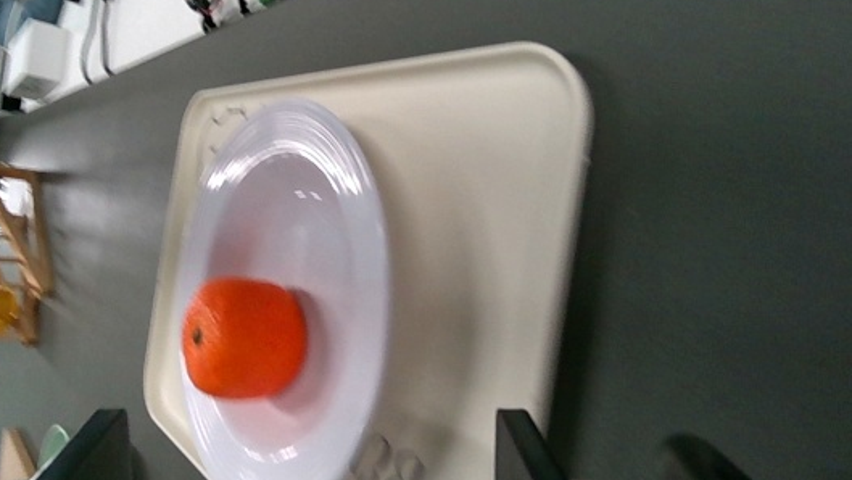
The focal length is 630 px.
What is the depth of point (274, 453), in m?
0.350
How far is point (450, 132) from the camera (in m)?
0.284
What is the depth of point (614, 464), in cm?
20.6
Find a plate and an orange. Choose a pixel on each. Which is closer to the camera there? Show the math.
Plate: at (289, 215), depth: about 38.6 cm
Orange: at (245, 335), depth: about 32.6 cm
Compare the depths: 32.6 < 38.6
Closer: orange
